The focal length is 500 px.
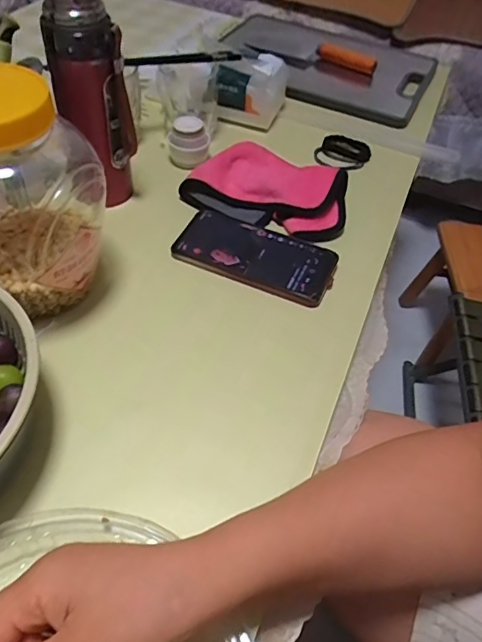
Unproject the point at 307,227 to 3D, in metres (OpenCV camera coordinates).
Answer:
(0.074, -0.103, 0.556)

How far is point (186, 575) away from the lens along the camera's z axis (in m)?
0.252

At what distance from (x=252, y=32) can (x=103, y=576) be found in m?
0.974

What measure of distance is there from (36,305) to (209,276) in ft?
0.550

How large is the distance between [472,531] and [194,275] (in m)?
0.336

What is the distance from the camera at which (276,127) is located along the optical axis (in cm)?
72.4

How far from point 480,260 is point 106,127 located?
799mm

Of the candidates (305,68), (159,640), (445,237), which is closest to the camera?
(159,640)

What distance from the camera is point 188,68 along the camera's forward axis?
0.656 m

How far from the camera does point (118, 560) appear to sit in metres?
0.257

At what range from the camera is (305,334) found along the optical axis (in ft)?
1.661

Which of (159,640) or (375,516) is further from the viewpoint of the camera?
(375,516)

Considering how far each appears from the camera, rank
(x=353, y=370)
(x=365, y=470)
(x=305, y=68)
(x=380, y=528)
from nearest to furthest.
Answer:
1. (x=380, y=528)
2. (x=365, y=470)
3. (x=353, y=370)
4. (x=305, y=68)

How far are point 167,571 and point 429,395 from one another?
36.01 inches

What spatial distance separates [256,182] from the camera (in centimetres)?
58.8

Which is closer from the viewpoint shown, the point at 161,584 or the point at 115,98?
the point at 161,584

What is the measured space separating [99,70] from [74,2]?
56mm

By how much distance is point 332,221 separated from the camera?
1.841ft

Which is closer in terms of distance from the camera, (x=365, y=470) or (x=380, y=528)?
(x=380, y=528)

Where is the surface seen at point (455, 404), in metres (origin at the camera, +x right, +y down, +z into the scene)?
(0.442, 0.171, 1.035)

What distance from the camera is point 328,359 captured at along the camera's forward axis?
51.3 centimetres

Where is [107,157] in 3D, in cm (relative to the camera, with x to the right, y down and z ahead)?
(-14.1, -17.3, 53.1)

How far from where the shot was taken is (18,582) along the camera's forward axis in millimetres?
251
